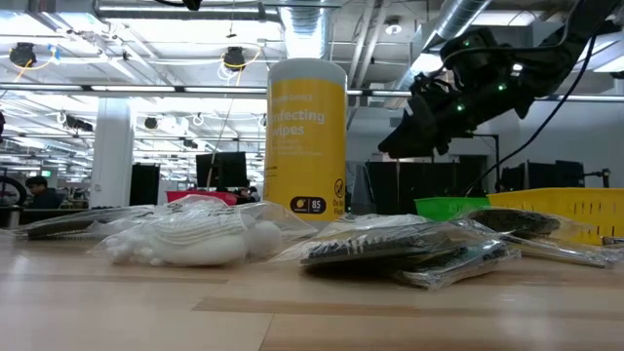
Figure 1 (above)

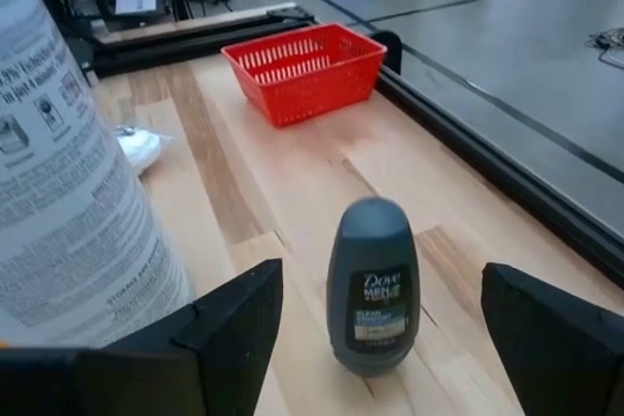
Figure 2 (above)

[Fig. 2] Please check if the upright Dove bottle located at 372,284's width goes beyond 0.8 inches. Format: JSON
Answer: {"answer": true}
